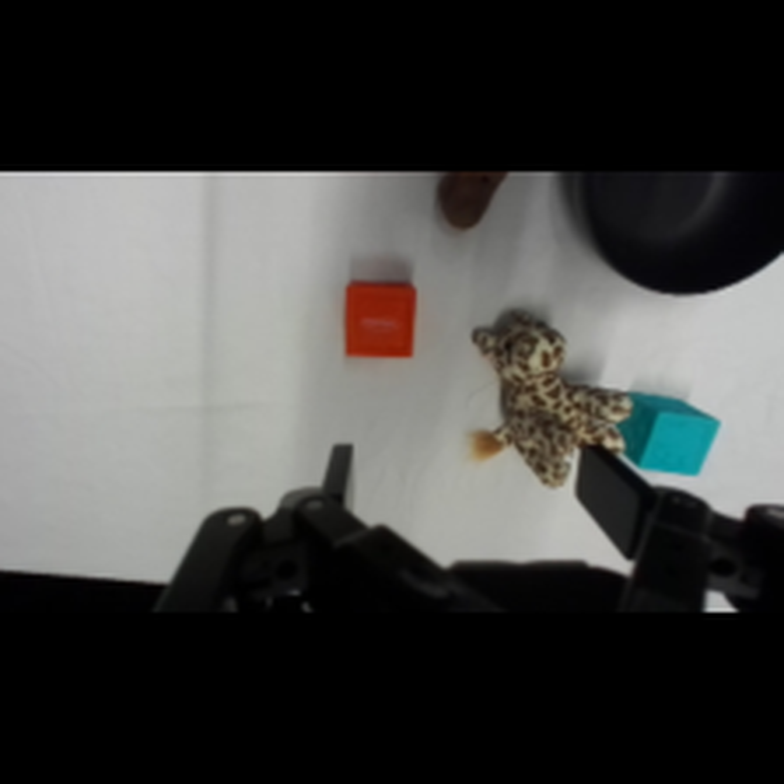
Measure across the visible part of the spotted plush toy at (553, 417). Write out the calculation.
Actual size: about 12.5 cm
Edges: (553, 334), (553, 484)
Size in the image = 484 - 334 = 150 px
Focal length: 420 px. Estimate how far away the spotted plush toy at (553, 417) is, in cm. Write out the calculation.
Depth = focal length * actual size / size in the image = 420 * 12.5 / 150 = 35.0 cm
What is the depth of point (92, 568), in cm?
47.7
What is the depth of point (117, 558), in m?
0.472
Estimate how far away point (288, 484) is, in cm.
44.1
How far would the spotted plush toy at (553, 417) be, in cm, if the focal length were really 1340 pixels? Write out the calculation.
Depth = focal length * actual size / size in the image = 1340 * 12.5 / 150 = 111.7 cm
